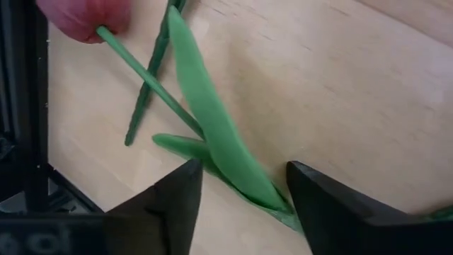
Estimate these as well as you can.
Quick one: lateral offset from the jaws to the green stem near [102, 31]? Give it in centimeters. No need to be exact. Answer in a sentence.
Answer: I need to move sideways to line up with the green stem near [102, 31], and the move is 6 cm to the left.
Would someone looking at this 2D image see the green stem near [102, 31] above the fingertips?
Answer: Yes.
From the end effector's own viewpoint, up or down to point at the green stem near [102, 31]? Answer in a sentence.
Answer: In the wrist camera frame, the gripper points at the green stem near [102, 31] by going up.
